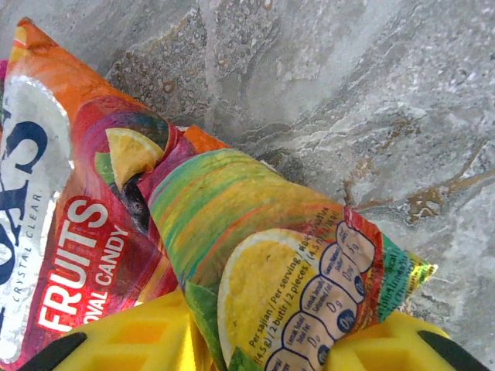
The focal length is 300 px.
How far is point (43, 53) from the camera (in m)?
0.088
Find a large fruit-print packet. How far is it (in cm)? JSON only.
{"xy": [284, 272], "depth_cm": 6.0}
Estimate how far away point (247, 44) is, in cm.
9.7
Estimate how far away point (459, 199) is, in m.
0.079
